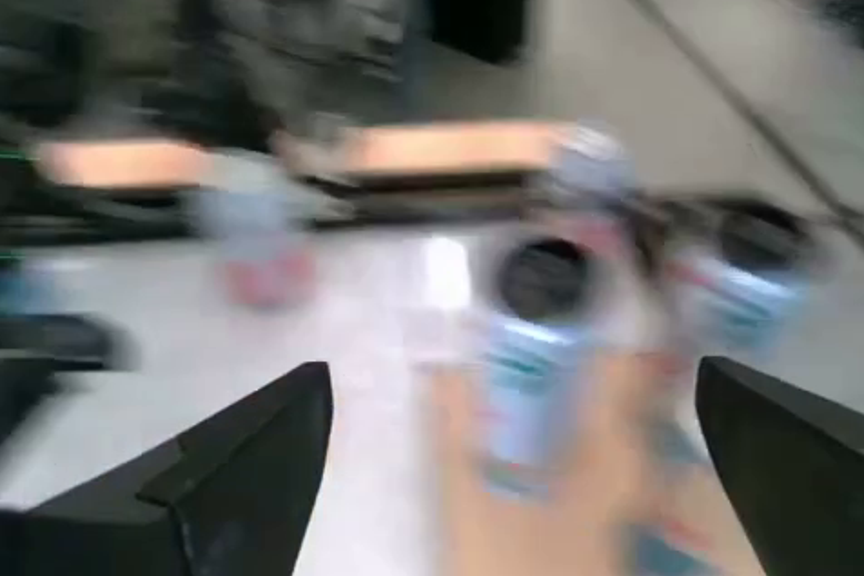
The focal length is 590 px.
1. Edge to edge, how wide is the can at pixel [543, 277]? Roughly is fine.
About 0.04 metres.
